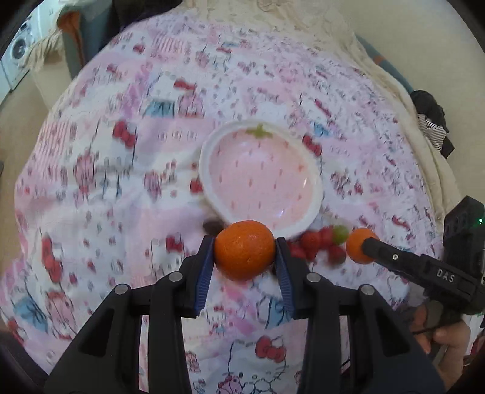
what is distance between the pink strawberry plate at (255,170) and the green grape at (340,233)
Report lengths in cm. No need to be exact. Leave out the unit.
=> 17
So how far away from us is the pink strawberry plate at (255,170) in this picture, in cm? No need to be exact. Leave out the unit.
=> 30
